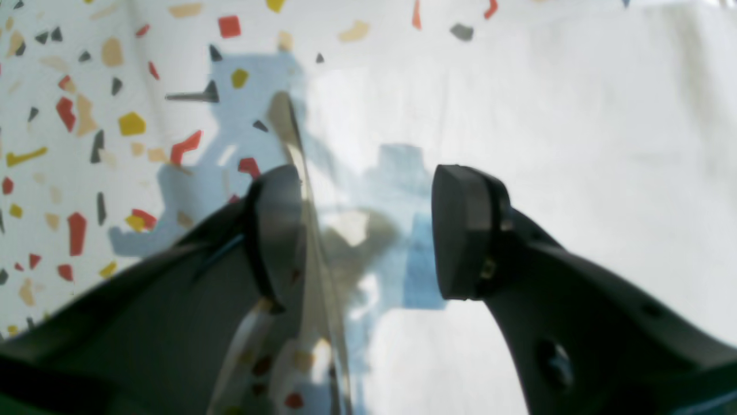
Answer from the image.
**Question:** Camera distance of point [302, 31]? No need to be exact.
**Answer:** It's 14 centimeters away.

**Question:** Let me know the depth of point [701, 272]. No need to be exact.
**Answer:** It's roughly 14 centimeters from the lens.

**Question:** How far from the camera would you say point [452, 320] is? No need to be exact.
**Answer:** 15 centimeters or so.

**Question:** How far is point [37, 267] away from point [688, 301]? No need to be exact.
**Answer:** 31 centimeters

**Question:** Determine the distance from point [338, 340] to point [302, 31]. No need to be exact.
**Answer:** 14 centimeters or so.

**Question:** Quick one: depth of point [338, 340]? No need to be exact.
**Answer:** The depth is 15 centimeters.

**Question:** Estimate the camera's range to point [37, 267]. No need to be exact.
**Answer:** The depth is 15 centimeters.

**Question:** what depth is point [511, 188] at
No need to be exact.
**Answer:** Point [511, 188] sits about 14 centimeters away.

